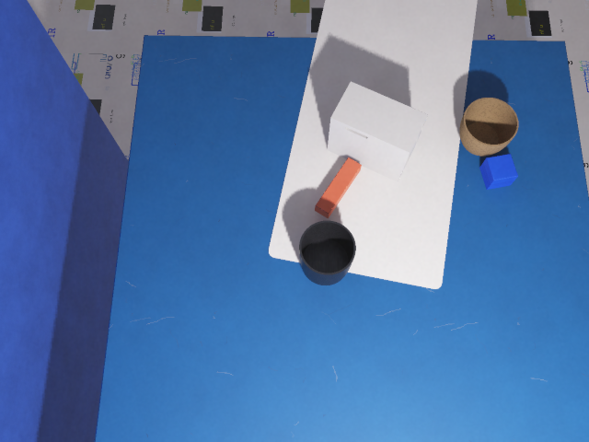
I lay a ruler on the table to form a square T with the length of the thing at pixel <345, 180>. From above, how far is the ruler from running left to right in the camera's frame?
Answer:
about 34°
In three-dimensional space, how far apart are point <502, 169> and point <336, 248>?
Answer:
about 25.2 cm
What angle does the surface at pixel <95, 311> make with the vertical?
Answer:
about 0°
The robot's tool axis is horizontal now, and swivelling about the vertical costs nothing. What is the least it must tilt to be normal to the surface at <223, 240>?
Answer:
about 90°
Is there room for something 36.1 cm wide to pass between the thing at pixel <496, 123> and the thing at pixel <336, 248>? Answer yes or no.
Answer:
no
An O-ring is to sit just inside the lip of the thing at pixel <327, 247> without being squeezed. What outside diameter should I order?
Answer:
about 6.6 cm
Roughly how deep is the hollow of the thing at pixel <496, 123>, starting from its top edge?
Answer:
about 5.1 cm
